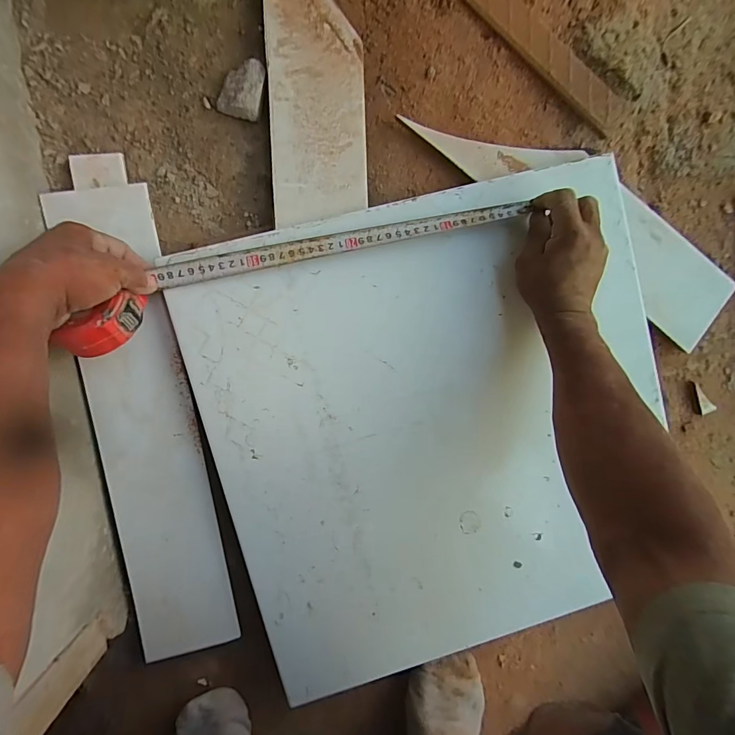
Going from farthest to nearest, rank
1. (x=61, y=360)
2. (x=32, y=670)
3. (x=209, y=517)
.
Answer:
(x=209, y=517), (x=61, y=360), (x=32, y=670)

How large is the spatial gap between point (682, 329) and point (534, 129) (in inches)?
11.62

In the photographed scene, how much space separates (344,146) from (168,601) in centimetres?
51.8

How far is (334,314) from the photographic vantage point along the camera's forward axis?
407 mm

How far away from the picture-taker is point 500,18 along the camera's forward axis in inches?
16.63

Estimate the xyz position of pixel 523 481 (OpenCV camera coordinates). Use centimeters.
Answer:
(17.6, 12.8, 44.3)

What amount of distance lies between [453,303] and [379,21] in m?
0.32

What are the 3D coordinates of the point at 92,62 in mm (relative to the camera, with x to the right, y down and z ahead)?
(-284, -315, 405)

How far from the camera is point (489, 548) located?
44.0cm

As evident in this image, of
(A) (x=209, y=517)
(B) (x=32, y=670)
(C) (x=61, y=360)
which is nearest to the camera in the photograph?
(B) (x=32, y=670)

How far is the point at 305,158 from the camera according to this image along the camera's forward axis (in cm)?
40.7

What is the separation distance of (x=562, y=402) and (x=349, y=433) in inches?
8.21

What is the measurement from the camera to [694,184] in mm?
475

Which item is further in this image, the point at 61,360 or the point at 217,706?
the point at 217,706

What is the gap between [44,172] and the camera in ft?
1.30

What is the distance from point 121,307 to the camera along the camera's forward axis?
1.110ft

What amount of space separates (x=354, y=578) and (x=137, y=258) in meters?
0.39

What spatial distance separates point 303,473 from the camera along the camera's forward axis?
16.23 inches

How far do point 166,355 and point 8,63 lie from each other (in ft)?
1.01

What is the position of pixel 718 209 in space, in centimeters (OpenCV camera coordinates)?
(43.0, -19.3, 48.1)

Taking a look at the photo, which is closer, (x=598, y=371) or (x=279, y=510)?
(x=598, y=371)

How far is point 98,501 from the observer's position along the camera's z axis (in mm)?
399
